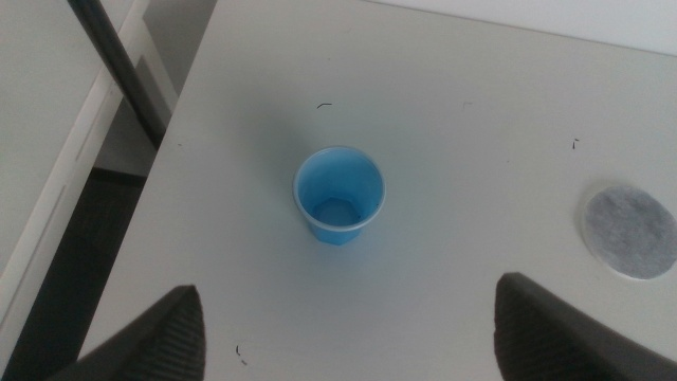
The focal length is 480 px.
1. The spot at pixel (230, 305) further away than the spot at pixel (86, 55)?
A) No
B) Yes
A
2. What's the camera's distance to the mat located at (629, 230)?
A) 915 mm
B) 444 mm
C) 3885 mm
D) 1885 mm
B
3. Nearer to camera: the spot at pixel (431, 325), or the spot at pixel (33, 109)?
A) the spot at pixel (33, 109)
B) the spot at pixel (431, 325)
B
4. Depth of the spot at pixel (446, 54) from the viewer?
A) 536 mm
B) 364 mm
A
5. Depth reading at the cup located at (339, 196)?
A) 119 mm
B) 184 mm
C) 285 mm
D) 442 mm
D
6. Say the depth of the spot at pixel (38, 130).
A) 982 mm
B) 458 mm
B
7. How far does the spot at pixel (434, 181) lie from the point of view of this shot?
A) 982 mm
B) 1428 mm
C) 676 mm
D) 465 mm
D
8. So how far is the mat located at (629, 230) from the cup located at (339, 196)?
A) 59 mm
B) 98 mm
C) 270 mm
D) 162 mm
C
